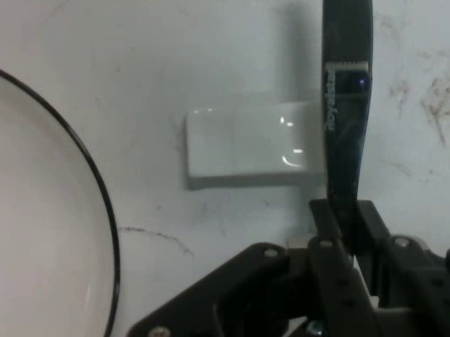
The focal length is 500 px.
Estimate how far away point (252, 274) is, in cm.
12.3
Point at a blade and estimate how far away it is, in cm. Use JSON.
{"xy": [347, 6], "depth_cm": 17.1}
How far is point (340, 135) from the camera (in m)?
0.18
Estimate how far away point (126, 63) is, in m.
0.23
